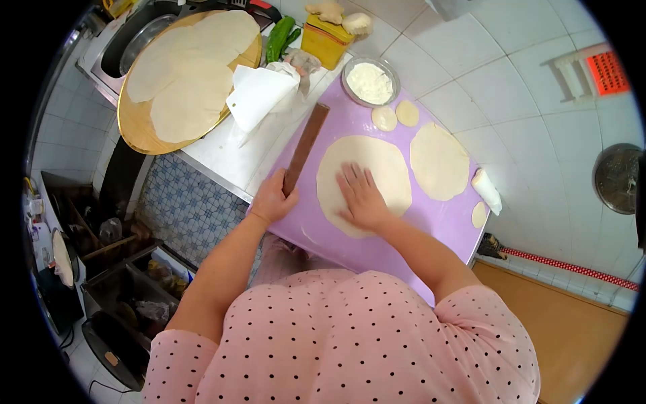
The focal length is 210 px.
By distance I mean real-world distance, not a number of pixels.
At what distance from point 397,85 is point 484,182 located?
17.56 inches

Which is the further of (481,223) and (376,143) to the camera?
(481,223)

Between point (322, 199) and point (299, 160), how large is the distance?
0.13 m

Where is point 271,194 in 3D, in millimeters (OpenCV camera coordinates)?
(-122, -14, 371)

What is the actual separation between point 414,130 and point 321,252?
40.4 cm

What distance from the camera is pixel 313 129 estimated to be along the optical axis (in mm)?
319

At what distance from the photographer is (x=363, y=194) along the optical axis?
1.542 ft

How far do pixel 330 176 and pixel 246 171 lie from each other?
18.8cm

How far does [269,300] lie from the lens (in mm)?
210

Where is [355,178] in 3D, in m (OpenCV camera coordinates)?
(0.041, -0.054, 0.472)

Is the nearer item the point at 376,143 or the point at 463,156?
the point at 376,143

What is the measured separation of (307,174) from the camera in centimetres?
45.6

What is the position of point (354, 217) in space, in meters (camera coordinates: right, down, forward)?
(0.036, 0.033, 0.459)

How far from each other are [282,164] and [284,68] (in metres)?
0.22

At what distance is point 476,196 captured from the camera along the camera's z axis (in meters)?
0.61

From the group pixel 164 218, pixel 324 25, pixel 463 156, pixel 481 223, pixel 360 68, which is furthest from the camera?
pixel 164 218

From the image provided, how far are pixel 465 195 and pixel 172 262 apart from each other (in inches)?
59.97

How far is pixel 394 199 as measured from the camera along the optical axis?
1.694ft

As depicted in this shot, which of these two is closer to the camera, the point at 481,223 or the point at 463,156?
the point at 463,156

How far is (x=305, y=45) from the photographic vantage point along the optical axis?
1.230ft

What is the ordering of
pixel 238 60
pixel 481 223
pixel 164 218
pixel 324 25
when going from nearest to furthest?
1. pixel 324 25
2. pixel 238 60
3. pixel 481 223
4. pixel 164 218

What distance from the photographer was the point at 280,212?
0.38m

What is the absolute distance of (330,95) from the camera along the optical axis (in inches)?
17.83
